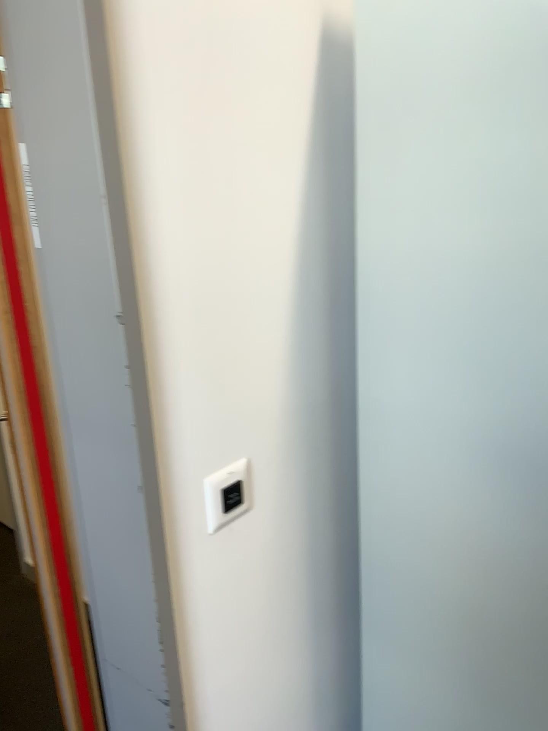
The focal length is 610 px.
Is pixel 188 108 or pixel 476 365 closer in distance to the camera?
pixel 188 108

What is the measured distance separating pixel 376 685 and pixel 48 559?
0.69m

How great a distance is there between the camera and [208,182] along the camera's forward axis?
0.82 m

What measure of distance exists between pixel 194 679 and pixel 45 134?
31.8 inches

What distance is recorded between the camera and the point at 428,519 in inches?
40.4

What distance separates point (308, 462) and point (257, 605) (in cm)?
26

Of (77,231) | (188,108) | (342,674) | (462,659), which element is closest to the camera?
(77,231)

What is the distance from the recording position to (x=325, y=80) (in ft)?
3.22

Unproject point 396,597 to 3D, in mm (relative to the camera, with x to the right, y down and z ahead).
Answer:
(228, 440, 1119)

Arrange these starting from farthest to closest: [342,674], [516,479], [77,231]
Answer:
[342,674] > [516,479] > [77,231]

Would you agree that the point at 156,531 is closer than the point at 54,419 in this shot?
Yes

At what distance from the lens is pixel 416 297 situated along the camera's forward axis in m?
0.95

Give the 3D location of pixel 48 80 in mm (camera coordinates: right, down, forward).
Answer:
(-255, -315, 691)

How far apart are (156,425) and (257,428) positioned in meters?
0.20

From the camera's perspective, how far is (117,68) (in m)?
0.69

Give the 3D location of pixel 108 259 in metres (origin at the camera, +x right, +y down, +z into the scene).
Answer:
(-0.19, -0.11, 0.70)

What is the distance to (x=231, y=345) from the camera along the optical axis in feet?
2.94

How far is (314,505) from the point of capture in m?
1.13

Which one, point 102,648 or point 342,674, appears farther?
point 342,674

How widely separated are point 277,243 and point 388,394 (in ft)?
1.04

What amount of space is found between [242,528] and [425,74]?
0.73m

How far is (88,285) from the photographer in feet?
2.41

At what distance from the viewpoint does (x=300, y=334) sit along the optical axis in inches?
40.0
